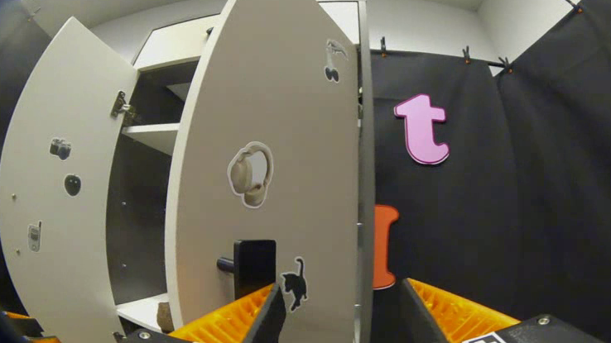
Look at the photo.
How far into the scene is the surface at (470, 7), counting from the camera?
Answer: 1495 millimeters
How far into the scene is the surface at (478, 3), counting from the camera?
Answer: 1424 millimeters
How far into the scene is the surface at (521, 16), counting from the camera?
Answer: 969 millimeters
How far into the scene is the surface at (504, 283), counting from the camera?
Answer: 585 millimeters
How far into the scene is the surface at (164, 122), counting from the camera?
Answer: 614 millimeters
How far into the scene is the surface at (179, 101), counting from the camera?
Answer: 667 millimeters
